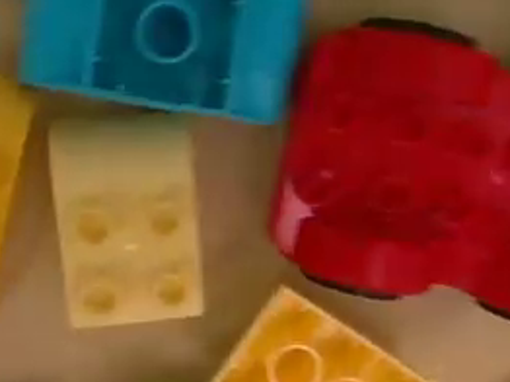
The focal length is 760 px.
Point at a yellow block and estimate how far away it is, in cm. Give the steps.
Pixel: (121, 172)
Opposite edges: (118, 119), (135, 323)
Apparent size = sqrt((135 - 118)**2 + (323 - 119)**2) = 205 px
True size ~ 4.8 cm
Distance = focal length * true size / apparent size = 760 * 4.8 / 205 = 17.8 cm
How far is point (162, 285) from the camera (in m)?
0.179
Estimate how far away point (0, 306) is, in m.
0.200
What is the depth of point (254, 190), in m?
0.196
